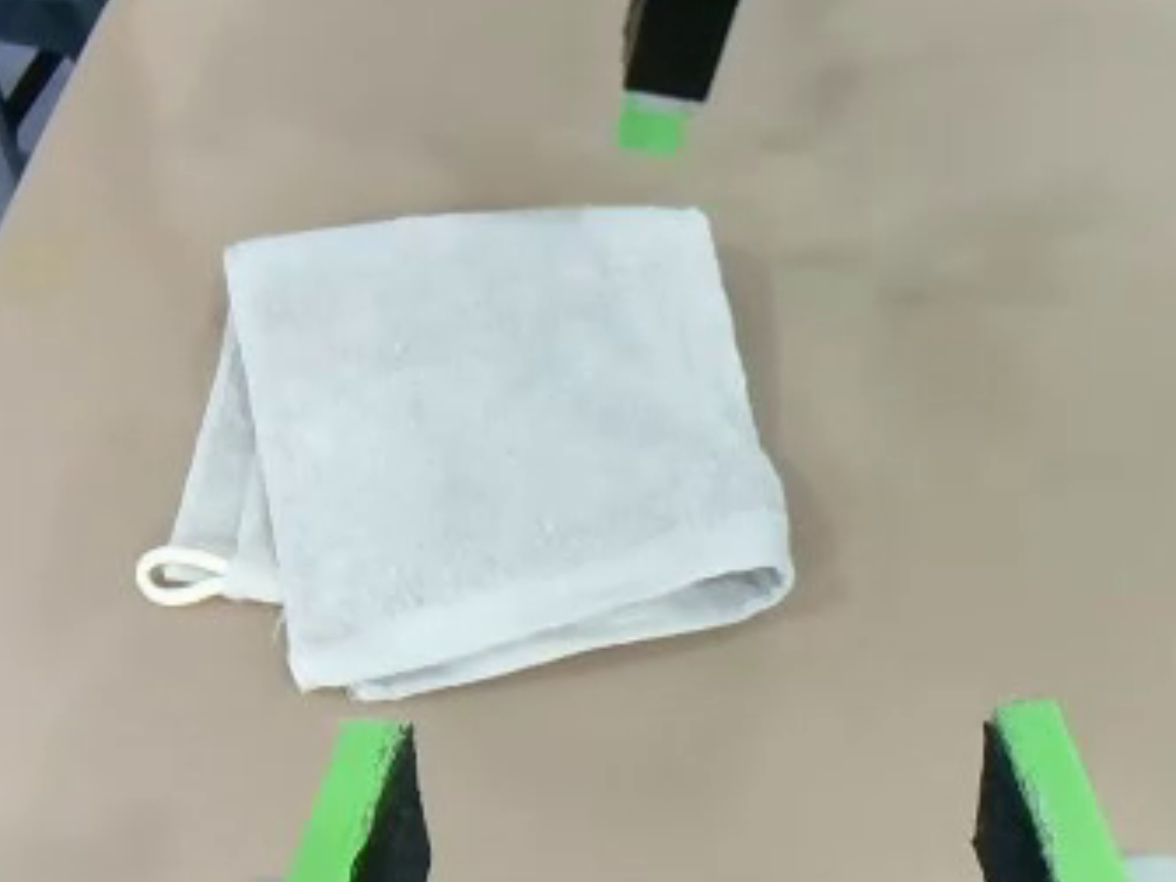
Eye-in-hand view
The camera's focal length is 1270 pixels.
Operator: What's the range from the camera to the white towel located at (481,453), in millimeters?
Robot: Its depth is about 470 mm.
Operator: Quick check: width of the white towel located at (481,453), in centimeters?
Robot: 21.8 cm
